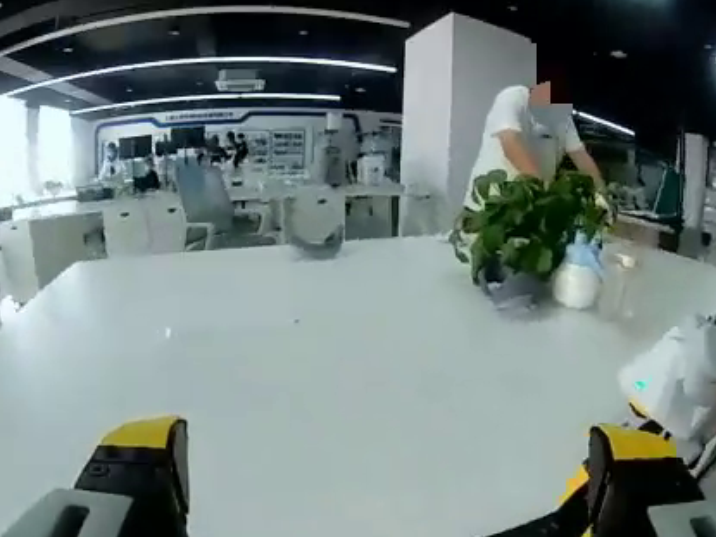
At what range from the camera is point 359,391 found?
0.462 meters

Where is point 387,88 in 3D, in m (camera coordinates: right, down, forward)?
(0.385, -2.566, 4.768)

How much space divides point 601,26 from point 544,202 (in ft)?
12.192

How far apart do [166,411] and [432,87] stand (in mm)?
3273

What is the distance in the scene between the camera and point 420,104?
3.186 m

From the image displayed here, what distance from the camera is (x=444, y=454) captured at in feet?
1.131

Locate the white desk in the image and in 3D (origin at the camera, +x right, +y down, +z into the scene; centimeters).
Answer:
(287, 372), at (-10.1, 14.6, 49.5)

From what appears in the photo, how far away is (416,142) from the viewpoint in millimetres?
3313

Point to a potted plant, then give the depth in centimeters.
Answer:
(525, 227), 70.9 centimeters

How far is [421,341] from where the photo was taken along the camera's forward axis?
1.956 feet

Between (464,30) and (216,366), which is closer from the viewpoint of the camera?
(216,366)

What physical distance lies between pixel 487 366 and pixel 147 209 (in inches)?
99.19

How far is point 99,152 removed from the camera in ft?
14.162

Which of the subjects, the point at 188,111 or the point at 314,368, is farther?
the point at 188,111

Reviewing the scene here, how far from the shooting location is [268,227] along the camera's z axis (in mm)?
2681

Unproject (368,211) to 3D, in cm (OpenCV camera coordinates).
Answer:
(10.3, -57.8, 368.7)

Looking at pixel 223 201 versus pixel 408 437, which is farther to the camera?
pixel 223 201

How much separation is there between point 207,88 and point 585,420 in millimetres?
5568

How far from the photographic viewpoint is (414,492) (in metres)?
0.296
